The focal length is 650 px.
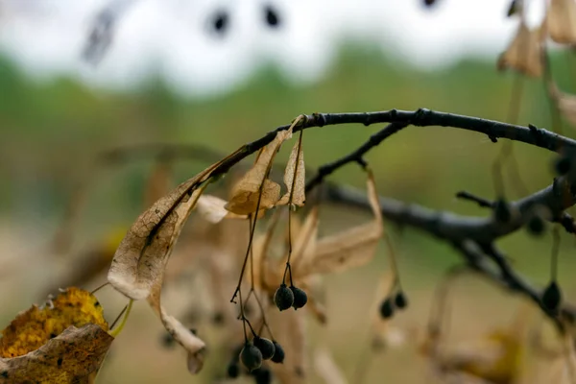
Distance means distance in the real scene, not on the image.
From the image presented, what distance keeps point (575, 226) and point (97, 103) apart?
429 cm

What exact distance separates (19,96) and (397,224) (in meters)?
3.78

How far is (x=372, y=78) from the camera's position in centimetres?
381

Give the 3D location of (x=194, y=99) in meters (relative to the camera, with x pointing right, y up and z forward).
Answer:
(-0.62, 0.61, 4.27)

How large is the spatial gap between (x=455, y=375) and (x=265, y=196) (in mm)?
353

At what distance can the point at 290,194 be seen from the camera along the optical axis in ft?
0.87

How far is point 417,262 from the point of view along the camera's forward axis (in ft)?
11.3

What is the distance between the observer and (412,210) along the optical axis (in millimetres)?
570

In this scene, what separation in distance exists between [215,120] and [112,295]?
2.22 meters

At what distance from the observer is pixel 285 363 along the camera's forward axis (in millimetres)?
416

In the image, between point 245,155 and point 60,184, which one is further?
point 60,184

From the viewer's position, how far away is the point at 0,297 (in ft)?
8.68

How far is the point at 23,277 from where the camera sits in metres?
2.57

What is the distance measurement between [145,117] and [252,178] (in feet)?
13.2

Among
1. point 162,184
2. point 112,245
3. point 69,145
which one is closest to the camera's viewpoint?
point 162,184

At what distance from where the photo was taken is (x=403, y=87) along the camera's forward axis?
365 centimetres

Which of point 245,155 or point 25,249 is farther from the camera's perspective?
point 25,249

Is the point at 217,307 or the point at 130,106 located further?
the point at 130,106

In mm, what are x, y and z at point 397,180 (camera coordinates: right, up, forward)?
(566, 57, 3320)

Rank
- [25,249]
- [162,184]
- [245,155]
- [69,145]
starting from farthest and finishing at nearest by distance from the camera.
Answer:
[69,145] → [25,249] → [162,184] → [245,155]

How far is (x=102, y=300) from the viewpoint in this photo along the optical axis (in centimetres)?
177

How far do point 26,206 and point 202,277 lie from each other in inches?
106

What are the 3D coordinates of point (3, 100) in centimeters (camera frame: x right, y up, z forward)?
(-169, 54, 382)
